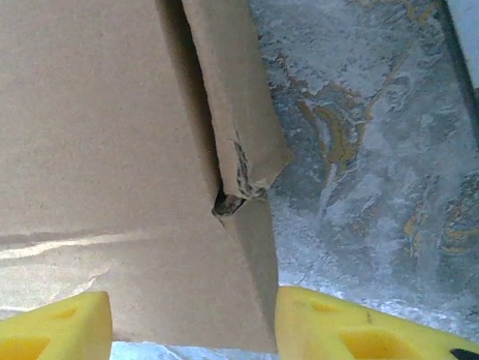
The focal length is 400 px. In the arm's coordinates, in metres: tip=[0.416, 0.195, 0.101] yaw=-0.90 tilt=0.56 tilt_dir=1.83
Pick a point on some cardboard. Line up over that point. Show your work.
Cardboard: at (69, 131)
Going straight down, the gripper lands at: (245, 253)
Error right in the picture ~ -0.066 m
Error up in the picture ~ 0.032 m
Picture right, in the arm's axes = (cos(yaw), sin(yaw)) = (cos(-0.90), sin(-0.90)) = (0.622, -0.783)
Picture up, in the arm's axes = (-sin(yaw), cos(yaw)) = (0.783, 0.622)
Move = error right * picture right + error up * picture up = -0.066 * (0.622, -0.783) + 0.032 * (0.783, 0.622) = (-0.016, 0.072) m
New position = tip + move = (0.416, 0.195) + (-0.016, 0.072) = (0.400, 0.267) m
Distance to move = sqrt((-0.016)**2 + 0.072**2) = 0.074 m
Lined up before moving (within 0.02 m)? 0.074 >= 0.02, so no
